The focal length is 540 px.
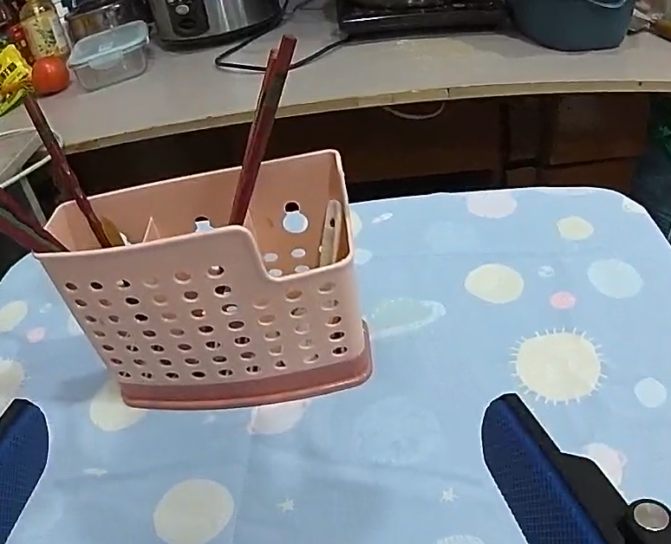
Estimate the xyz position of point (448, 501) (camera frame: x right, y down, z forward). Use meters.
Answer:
(0.068, 0.131, 0.285)

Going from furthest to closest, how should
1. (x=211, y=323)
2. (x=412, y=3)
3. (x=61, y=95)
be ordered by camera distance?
(x=61, y=95)
(x=412, y=3)
(x=211, y=323)

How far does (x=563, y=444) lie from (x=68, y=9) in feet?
4.126

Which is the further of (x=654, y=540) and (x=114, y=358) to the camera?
(x=114, y=358)

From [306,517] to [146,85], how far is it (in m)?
0.730

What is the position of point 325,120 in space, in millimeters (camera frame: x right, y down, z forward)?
(-12, -220, 765)

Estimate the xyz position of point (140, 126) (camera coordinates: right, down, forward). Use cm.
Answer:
(-26.1, -19.8, 67.3)

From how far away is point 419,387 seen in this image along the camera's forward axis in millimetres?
350

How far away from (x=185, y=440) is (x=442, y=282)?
22.7 cm

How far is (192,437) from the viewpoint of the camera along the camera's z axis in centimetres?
34.2

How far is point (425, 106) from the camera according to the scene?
75.2cm

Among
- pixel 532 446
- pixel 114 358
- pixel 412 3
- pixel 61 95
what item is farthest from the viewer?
pixel 61 95

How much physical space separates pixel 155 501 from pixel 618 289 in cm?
37.1

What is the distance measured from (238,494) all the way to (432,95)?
0.520m

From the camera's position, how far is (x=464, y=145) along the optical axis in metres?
0.814

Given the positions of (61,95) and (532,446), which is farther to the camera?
(61,95)

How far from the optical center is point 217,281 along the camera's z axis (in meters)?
0.288

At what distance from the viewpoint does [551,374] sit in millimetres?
339

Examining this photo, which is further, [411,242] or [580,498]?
[411,242]

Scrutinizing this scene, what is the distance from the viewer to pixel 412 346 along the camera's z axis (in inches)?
14.89

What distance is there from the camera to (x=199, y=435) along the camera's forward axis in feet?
1.127

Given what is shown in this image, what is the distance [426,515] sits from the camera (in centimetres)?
28.0

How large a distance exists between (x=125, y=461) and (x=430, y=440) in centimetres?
20.3
